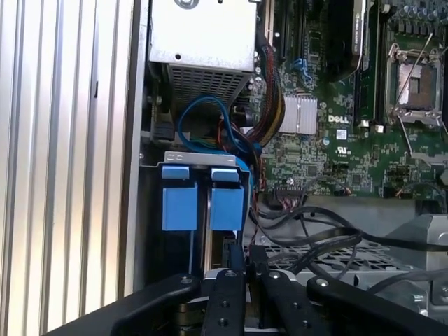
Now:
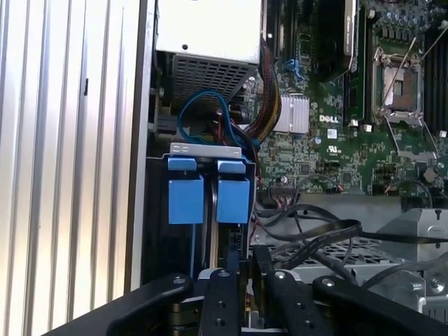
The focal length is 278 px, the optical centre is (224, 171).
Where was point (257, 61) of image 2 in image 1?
[251, 69]
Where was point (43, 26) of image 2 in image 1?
[55, 32]
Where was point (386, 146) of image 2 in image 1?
[399, 147]
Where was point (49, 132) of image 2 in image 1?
[62, 134]
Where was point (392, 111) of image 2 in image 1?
[407, 110]
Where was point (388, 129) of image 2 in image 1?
[401, 129]
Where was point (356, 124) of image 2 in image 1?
[367, 124]
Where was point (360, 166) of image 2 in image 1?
[371, 167]
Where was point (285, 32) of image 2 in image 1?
[294, 30]
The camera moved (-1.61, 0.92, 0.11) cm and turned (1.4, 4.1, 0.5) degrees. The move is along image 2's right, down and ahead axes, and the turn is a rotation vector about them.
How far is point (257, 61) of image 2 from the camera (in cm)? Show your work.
In image 1: (251, 69)
Lens distortion: small
Corrected for the turn = (251, 69) rotated by (-1.4, -4.1, -0.5) degrees = (230, 77)
Disparity in x = 230 − 257 = -27 px
Pixels from centre = 230 − 224 = 6 px
Depth = (focal length × move right − pixels from centre × move ahead) / disparity = (278 × (-1.61) − 6 × 0.11) / (-27) = (-447.58 − 0.66) / (-27) = -448.24 / (-27) = 16.6 cm
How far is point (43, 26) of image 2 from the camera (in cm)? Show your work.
In image 1: (55, 32)
Lens distortion: small
Corrected for the turn = (55, 32) rotated by (-1.4, -4.1, -0.5) degrees = (28, 36)
Disparity in x = 28 − 43 = -15 px
Pixels from centre = 28 − 224 = -196 px
Depth = (focal length × move right − pixels from centre × move ahead) / disparity = (278 × (-1.61) − (-196) × 0.11) / (-15) = (-447.58 − (-21.56)) / (-15) = -426.02 / (-15) = 28.4 cm
